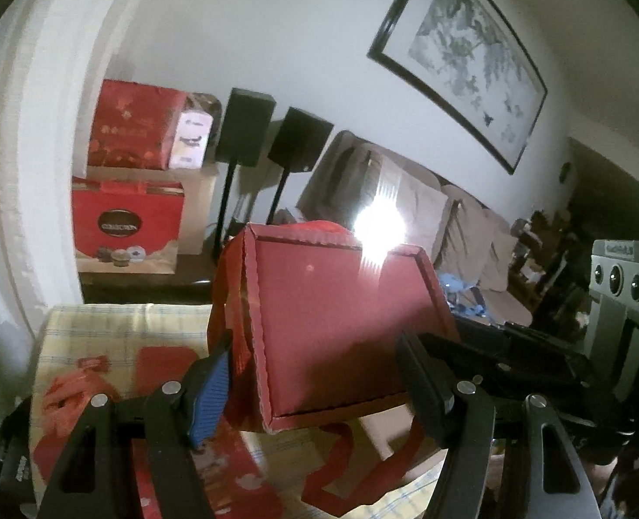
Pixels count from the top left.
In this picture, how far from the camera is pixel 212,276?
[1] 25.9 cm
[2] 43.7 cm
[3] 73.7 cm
3
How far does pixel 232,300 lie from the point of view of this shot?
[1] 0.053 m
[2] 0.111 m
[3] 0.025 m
2
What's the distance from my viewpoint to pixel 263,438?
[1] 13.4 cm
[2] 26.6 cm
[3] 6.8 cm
2
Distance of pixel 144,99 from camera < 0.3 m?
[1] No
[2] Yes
1
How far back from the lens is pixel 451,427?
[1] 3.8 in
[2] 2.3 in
2
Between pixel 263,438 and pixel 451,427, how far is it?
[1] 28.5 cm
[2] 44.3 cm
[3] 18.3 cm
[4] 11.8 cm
1
